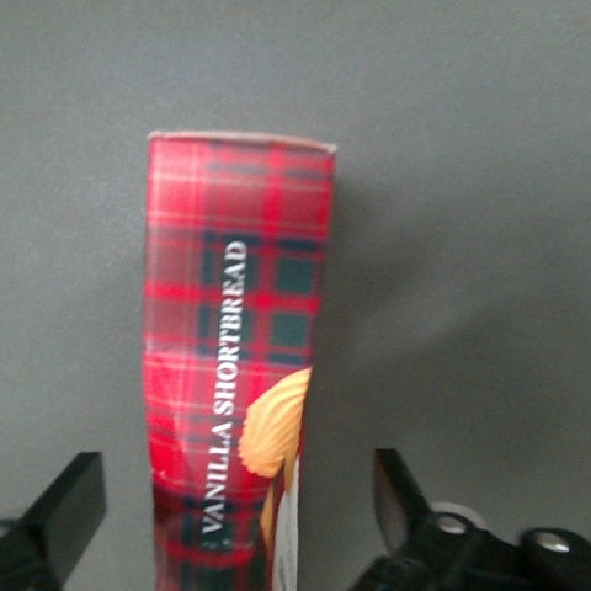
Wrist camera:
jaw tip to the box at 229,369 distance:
6.9 cm
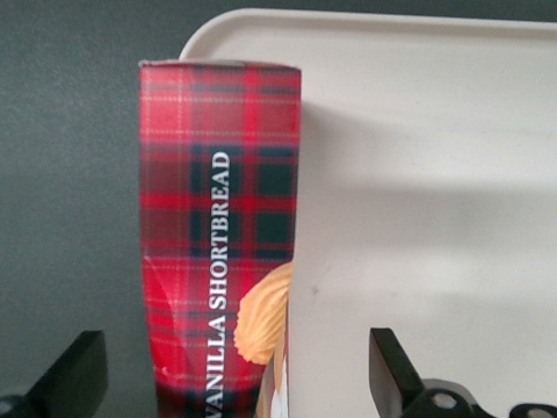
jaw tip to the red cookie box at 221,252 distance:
6.4 cm
